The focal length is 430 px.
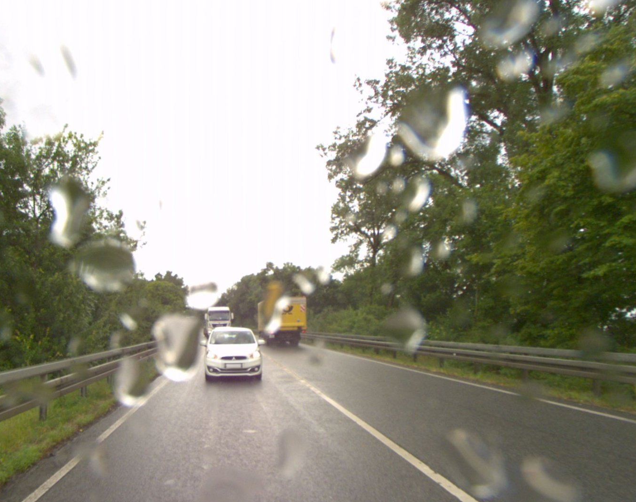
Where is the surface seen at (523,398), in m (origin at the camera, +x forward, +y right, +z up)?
(9.61, 4.08, -3.08)

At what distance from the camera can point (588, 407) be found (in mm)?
8813

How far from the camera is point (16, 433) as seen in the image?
534 centimetres

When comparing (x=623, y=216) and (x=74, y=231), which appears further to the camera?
(x=74, y=231)

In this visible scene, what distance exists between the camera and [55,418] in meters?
6.48

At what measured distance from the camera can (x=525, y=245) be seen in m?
13.9

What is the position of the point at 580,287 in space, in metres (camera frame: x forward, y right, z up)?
(13.70, 6.91, -1.18)

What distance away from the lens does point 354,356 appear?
20465 mm

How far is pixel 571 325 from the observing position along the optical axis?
557 inches

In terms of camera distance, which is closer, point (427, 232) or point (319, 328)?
point (427, 232)

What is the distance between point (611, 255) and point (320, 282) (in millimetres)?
44731

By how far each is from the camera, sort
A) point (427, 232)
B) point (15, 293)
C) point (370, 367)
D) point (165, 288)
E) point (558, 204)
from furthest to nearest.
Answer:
point (165, 288) → point (427, 232) → point (370, 367) → point (558, 204) → point (15, 293)

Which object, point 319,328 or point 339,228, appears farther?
point 339,228

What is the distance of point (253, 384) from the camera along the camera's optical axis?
37.1 ft

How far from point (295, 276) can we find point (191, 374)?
159 ft

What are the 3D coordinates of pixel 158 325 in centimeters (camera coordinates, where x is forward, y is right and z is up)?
(2820, -1110, -502)

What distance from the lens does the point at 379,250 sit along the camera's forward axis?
179 feet

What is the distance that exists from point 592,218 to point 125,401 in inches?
456

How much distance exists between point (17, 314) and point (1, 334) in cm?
177

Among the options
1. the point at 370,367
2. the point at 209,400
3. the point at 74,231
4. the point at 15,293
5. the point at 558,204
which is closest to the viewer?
the point at 209,400

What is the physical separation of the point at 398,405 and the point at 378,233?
148ft

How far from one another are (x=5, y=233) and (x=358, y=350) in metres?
18.7

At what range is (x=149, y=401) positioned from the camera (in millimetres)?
8521
